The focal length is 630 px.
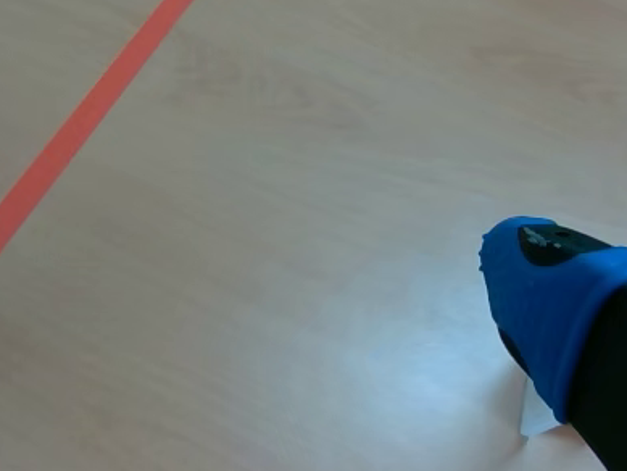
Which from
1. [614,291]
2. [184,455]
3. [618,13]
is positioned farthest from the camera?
[618,13]

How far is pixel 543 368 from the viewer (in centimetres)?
10.0

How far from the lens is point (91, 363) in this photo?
0.33 m

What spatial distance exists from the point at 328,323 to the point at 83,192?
17.0 cm

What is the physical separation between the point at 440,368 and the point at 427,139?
158 mm

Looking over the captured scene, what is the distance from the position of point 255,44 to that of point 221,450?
285 mm

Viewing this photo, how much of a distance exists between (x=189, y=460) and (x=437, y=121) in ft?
0.89

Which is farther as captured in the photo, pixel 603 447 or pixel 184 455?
pixel 184 455

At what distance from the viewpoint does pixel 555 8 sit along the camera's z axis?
506 mm

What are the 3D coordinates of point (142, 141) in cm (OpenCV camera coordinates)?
(-11.1, -6.1, 40.5)

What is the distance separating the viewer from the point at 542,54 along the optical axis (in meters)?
0.48

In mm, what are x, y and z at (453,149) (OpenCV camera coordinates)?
(94, -58, 427)

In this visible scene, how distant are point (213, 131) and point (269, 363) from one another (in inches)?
6.36

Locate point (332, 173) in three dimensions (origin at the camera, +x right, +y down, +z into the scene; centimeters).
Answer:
(1.2, -4.0, 40.8)

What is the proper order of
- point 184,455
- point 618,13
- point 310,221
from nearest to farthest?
1. point 184,455
2. point 310,221
3. point 618,13

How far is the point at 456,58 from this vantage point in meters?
0.47

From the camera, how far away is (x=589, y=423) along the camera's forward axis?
93 millimetres

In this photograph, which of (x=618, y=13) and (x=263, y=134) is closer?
(x=263, y=134)

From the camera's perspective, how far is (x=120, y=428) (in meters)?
0.32

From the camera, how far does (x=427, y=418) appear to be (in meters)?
0.34

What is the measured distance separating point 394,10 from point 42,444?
0.39 m

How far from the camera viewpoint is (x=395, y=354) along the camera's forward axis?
1.158ft

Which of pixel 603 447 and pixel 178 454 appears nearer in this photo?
pixel 603 447
